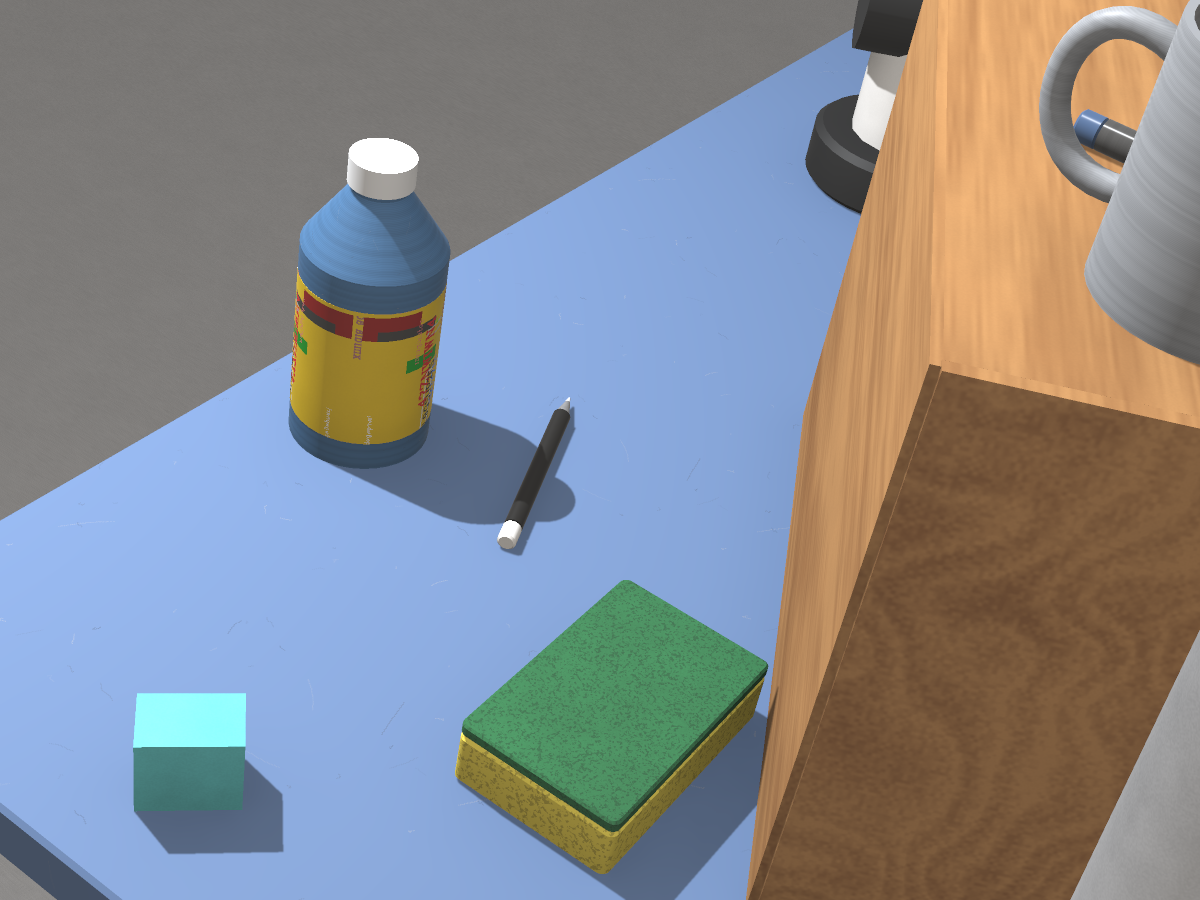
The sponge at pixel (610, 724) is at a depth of 69.0 centimeters.
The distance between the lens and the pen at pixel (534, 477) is 83.5 centimeters.
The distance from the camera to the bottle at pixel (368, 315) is 77.9 centimeters.
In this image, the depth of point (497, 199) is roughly 266.8 centimeters.
